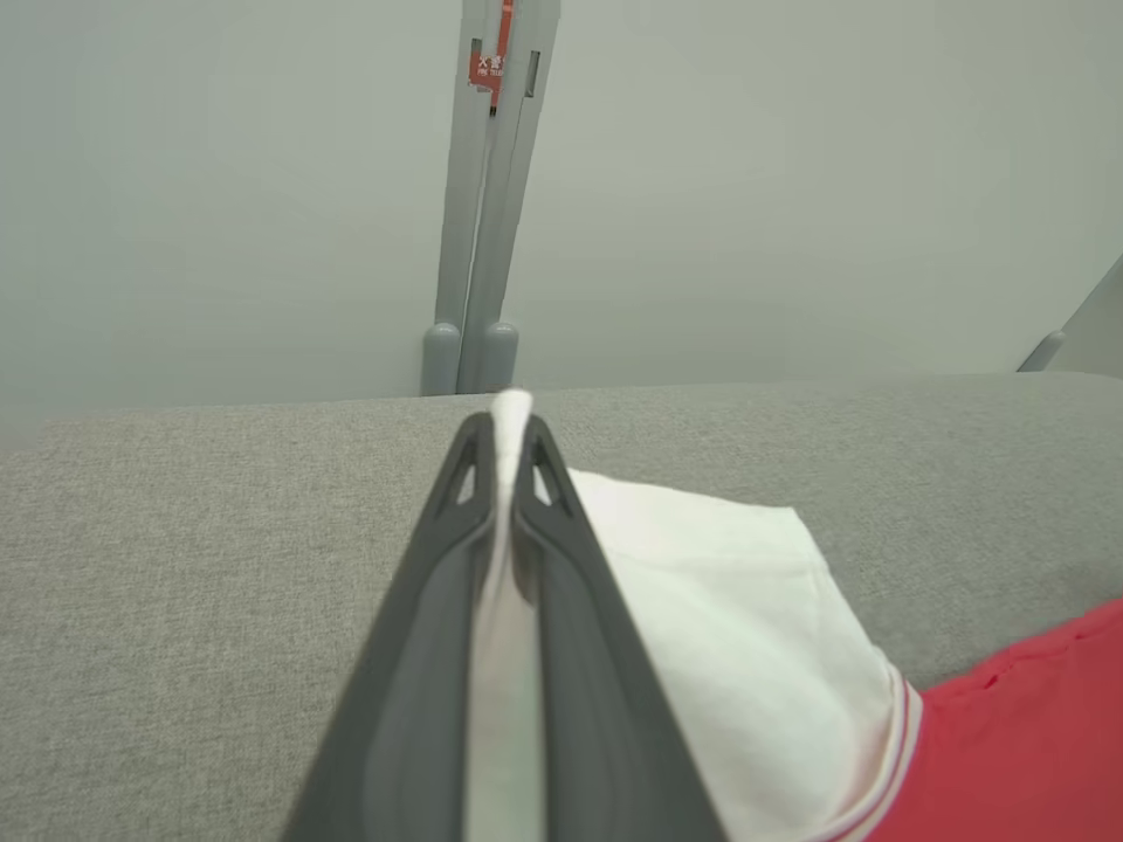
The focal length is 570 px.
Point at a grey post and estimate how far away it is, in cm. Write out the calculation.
Position in the image: (487, 198)
Edge pixels: (444, 192), (523, 201)
Size in the image = √((523 - 444)² + (201 - 192)²) = 80 px
True size ≈ 7.5 cm
Depth = focal length · true size / size in the image = 570 · 7.5 / 80 = 53.4 cm
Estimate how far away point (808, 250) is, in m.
0.656
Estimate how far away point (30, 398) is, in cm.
54.4
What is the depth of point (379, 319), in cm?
58.5
